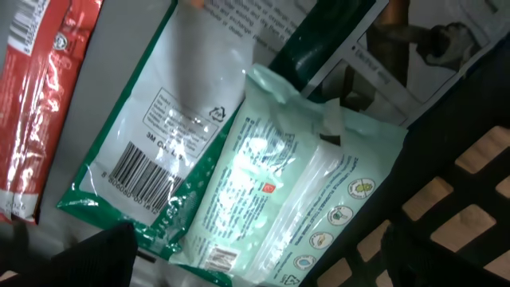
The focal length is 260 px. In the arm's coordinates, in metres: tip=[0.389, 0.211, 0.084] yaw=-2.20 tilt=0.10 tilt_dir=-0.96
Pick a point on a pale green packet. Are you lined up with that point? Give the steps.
Pale green packet: at (295, 175)
Spot straight below the gripper: (253, 193)
Error right in the picture ≈ 0.019 m
Error up in the picture ≈ 0.010 m
Picture right, in the arm's axes = (cos(yaw), sin(yaw)) = (cos(-2.20), sin(-2.20)) = (-0.589, -0.808)
Picture up, in the arm's axes = (-sin(yaw), cos(yaw)) = (0.808, -0.589)
Move = error right × picture right + error up × picture up = 0.019 × (-0.589, -0.808) + 0.010 × (0.808, -0.589) = (-0.003, -0.021) m
New position = tip + move = (0.389, 0.211) + (-0.003, -0.021) = (0.386, 0.190) m
Distance to move = √((-0.003)² + (-0.021)²) = 0.021 m
Lined up (within 0.02 m)? 0.021 ≥ 0.02, so no
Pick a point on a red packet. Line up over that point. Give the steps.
Red packet: at (40, 88)
Spot straight below the gripper: (253, 193)
Error right in the picture ≈ -0.106 m
Error up in the picture ≈ 0.045 m
Picture right, in the arm's axes = (cos(yaw), sin(yaw)) = (cos(-2.20), sin(-2.20)) = (-0.589, -0.808)
Picture up, in the arm's axes = (-sin(yaw), cos(yaw)) = (0.808, -0.589)
Move = error right × picture right + error up × picture up = -0.106 × (-0.589, -0.808) + 0.045 × (0.808, -0.589) = (0.099, 0.059) m
New position = tip + move = (0.389, 0.211) + (0.099, 0.059) = (0.488, 0.270) m
Distance to move = √(0.099² + 0.059²) = 0.115 m
Lined up before the move (within 0.02 m)? 0.115 ≥ 0.02, so no
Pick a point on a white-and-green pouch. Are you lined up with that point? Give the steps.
White-and-green pouch: at (159, 119)
Spot straight below the gripper: (253, 193)
Error right in the picture ≈ -0.048 m
Error up in the picture ≈ 0.029 m
Picture right, in the arm's axes = (cos(yaw), sin(yaw)) = (cos(-2.20), sin(-2.20)) = (-0.589, -0.808)
Picture up, in the arm's axes = (-sin(yaw), cos(yaw)) = (0.808, -0.589)
Move = error right × picture right + error up × picture up = -0.048 × (-0.589, -0.808) + 0.029 × (0.808, -0.589) = (0.052, 0.022) m
New position = tip + move = (0.389, 0.211) + (0.052, 0.022) = (0.441, 0.233) m
Distance to move = √(0.052² + 0.022²) = 0.056 m
Lined up (within 0.02 m)? 0.056 ≥ 0.02, so no
